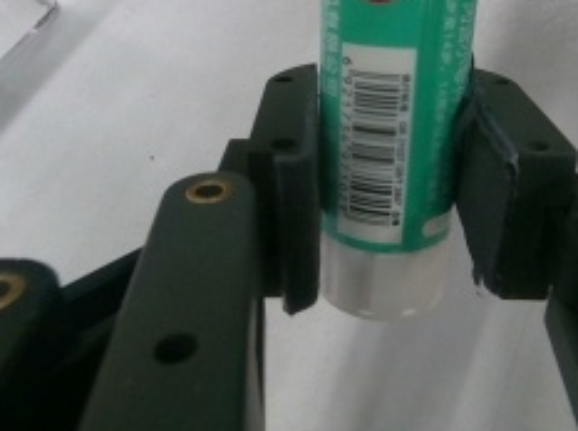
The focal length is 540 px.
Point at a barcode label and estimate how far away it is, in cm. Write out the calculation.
Location: (378, 68)
Edge pixels: (371, 241), (379, 48)
Span in the image = sqrt((379 - 371)**2 + (241 - 48)**2) = 193 px
Actual span ~ 3.4 cm
Distance = focal length * actual span / span in the image = 540 * 3.4 / 193 = 9.5 cm
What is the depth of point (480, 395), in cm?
14.1
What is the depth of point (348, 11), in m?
0.088
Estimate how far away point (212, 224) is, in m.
0.069
